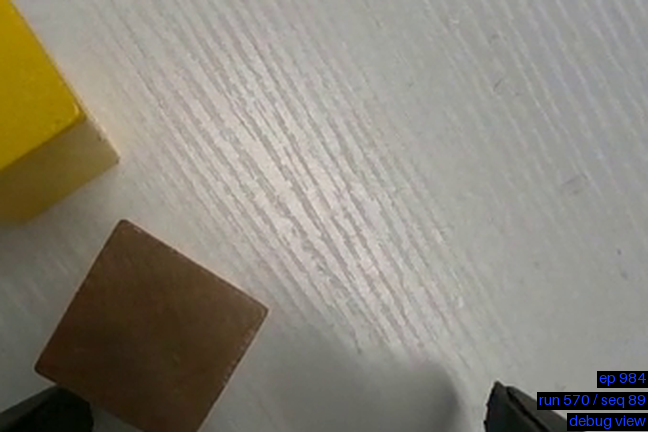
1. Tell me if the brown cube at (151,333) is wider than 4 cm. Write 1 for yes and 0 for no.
0
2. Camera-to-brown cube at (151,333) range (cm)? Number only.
10.3
